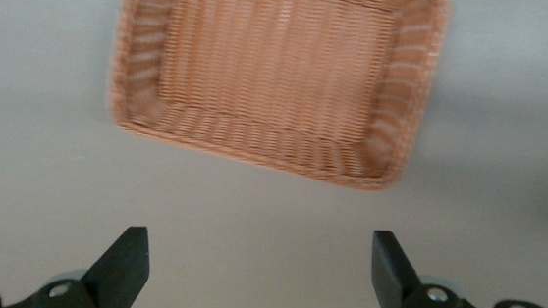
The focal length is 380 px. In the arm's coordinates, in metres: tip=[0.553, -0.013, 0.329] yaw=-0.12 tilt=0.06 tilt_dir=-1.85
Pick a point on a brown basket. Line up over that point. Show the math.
Brown basket: at (274, 53)
Spot straight below the gripper: (279, 119)
Error right in the picture: about -0.004 m
Error up in the picture: about 0.084 m
Picture right, in the arm's axes = (cos(yaw), sin(yaw)) = (cos(-0.12), sin(-0.12)) = (0.993, -0.120)
Picture up, in the arm's axes = (-sin(yaw), cos(yaw)) = (0.120, 0.993)
Move = error right * picture right + error up * picture up = -0.004 * (0.993, -0.120) + 0.084 * (0.120, 0.993) = (0.006, 0.084) m
Goal = tip + move = (0.553, -0.013) + (0.006, 0.084) = (0.559, 0.071) m
Length of the move = sqrt(0.006^2 + 0.084^2) = 0.084 m
Already lined up (within 0.02 m)? 0.084 >= 0.02, so no
